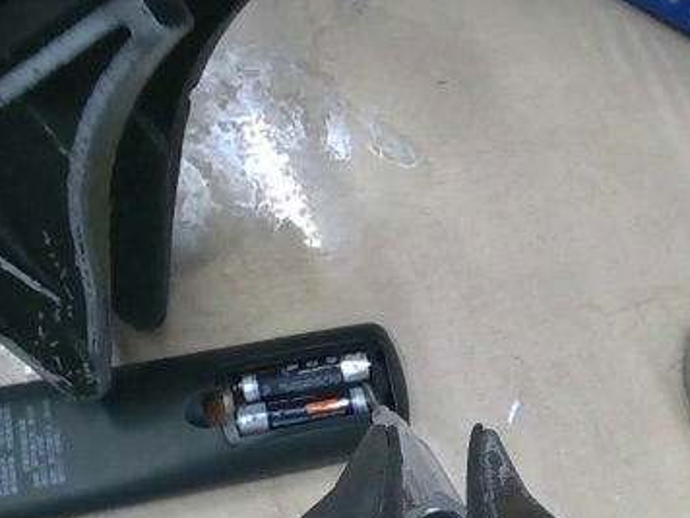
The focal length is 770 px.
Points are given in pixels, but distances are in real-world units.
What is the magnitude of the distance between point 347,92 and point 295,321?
99mm

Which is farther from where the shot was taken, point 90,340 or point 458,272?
point 458,272

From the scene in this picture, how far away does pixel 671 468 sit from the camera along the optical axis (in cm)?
25.9

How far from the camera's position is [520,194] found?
302mm

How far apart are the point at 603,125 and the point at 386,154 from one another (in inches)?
3.61

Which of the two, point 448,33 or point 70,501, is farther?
point 448,33

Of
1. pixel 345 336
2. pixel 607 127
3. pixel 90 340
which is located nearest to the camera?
pixel 90 340

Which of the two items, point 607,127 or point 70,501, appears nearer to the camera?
point 70,501

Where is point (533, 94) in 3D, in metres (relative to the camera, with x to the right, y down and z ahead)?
(0.079, -0.068, 0.320)

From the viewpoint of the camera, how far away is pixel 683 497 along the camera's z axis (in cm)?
25.5

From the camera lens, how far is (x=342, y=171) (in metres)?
0.307

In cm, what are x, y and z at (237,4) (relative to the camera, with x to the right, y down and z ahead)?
(-2.8, -6.7, 21.7)

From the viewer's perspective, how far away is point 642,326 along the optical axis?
0.920 feet

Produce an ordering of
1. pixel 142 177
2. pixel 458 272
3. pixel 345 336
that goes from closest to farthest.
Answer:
pixel 142 177
pixel 345 336
pixel 458 272

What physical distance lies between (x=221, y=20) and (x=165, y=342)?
0.117 m

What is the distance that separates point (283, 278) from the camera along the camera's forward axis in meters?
0.290

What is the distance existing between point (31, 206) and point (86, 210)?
1.5 cm

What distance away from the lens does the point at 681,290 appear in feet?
0.938

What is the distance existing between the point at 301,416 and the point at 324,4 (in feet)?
0.589

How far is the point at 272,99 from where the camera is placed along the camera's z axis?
32.0 centimetres

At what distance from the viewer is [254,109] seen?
0.318 meters

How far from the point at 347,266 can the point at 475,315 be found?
0.169 feet

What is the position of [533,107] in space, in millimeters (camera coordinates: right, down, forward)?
(79, -62, 318)
